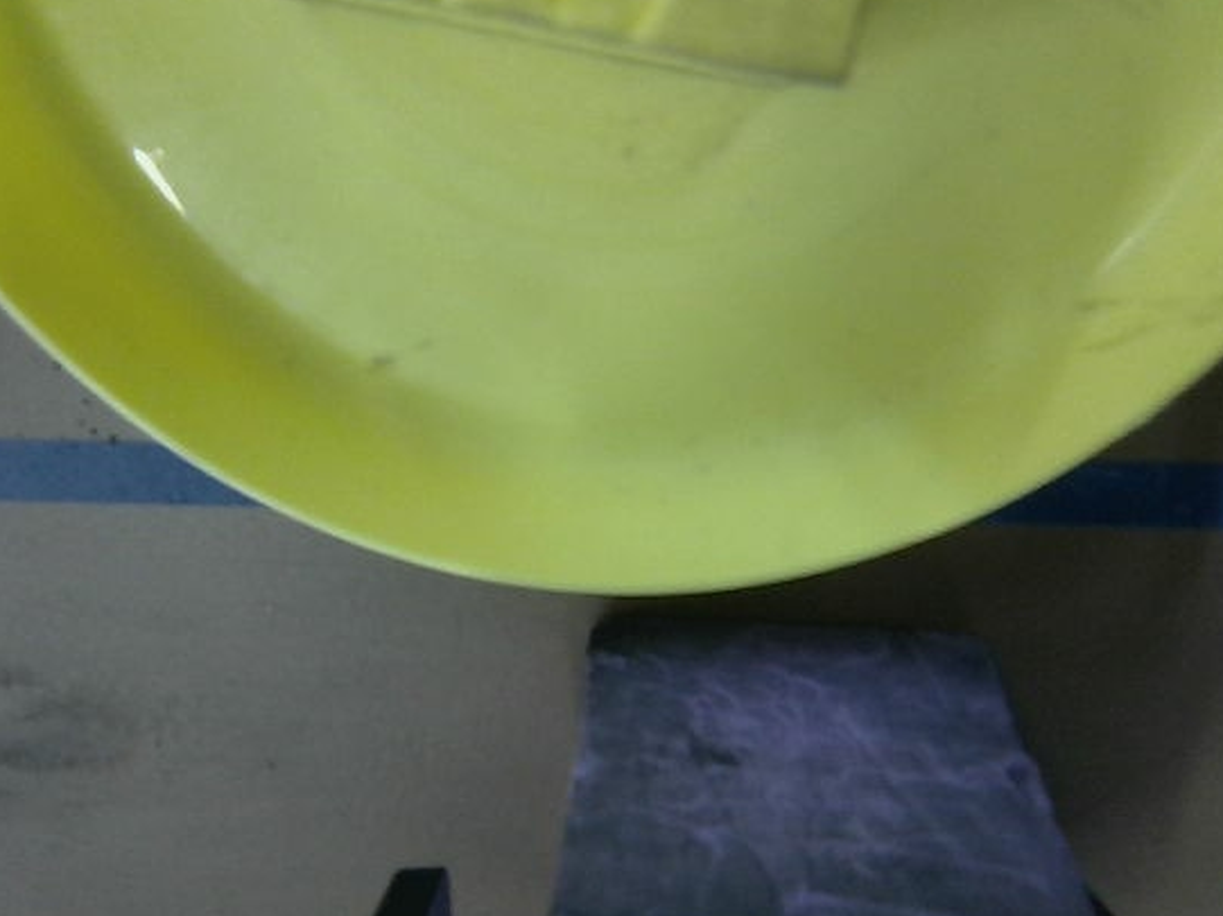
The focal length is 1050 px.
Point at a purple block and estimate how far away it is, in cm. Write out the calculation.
Position in the image: (817, 858)
Edge pixels: (566, 836), (1059, 836)
Size in the image = 1059 - 566 = 493 px
Actual size ≈ 5.7 cm
Depth = focal length * actual size / size in the image = 1050 * 5.7 / 493 = 12.1 cm
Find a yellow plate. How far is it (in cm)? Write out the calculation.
Position in the image: (516, 310)
Edge pixels: (639, 66), (639, 591)
Size in the image = 591 - 66 = 525 px
Actual size ≈ 6.6 cm
Depth = focal length * actual size / size in the image = 1050 * 6.6 / 525 = 13.2 cm
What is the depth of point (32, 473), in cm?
15.9
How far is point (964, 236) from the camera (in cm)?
13.4
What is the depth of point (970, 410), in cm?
13.5
